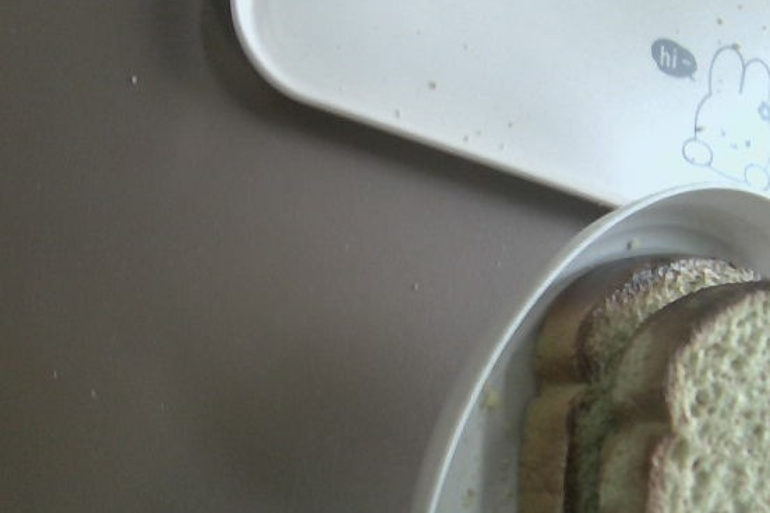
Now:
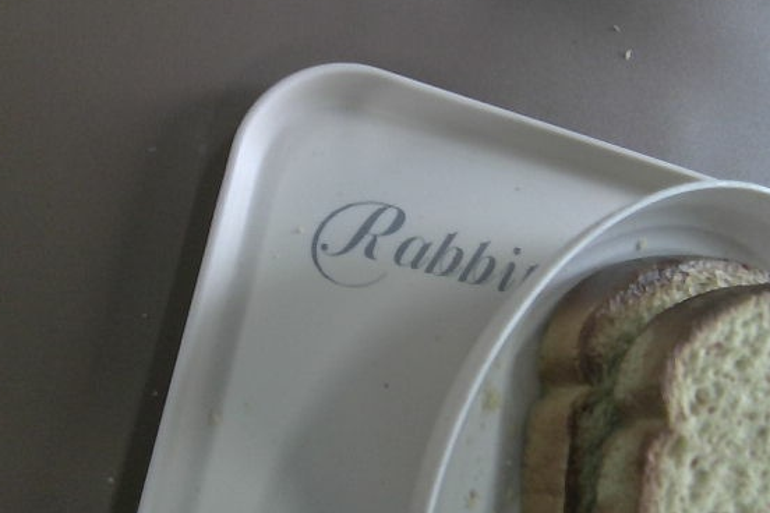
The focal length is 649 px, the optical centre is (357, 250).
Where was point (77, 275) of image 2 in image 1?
out of view
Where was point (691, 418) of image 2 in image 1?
moved
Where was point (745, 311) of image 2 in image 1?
moved
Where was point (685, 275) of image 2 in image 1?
moved
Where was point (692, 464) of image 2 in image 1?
moved
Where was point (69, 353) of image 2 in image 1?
out of view
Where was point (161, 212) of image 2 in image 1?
out of view
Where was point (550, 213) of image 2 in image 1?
out of view
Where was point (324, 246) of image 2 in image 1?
out of view
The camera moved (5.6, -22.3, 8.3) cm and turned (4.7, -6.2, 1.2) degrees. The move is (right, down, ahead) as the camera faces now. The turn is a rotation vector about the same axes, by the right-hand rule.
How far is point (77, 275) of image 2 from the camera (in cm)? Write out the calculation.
In image 1: out of view, so can't triangulate
Estimated depth ~ 16.9 cm
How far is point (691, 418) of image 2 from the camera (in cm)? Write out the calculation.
In image 1: it moved, so can't triangulate
Estimated depth ~ 14.6 cm
